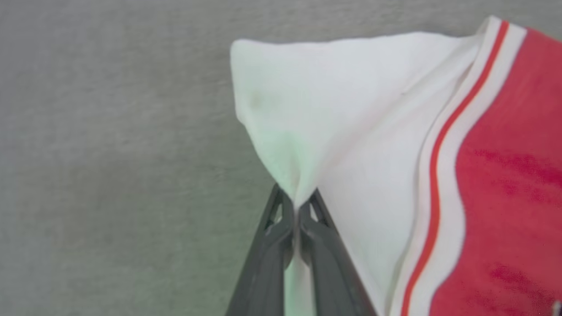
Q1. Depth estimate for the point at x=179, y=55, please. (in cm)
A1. 16.5 centimeters

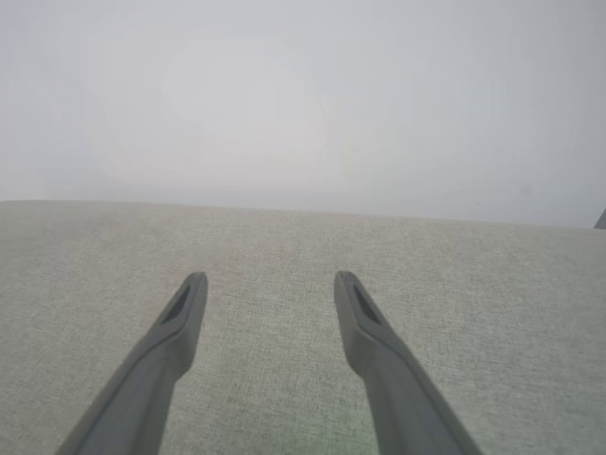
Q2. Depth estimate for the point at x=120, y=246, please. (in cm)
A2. 28.9 centimeters

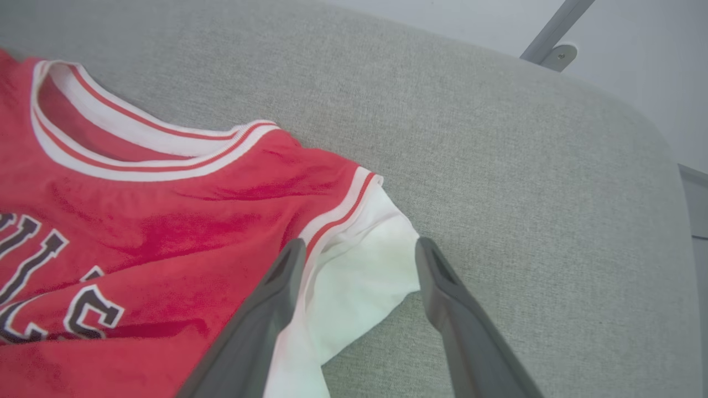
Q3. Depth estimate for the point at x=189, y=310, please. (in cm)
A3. 13.6 centimeters

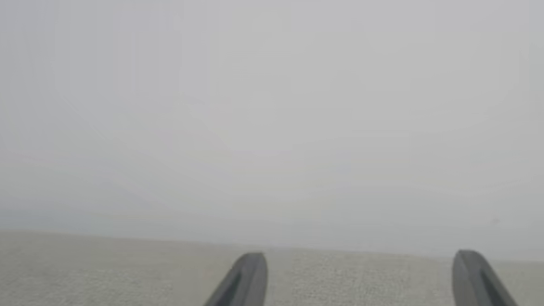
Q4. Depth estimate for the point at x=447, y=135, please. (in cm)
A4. 49.6 centimeters

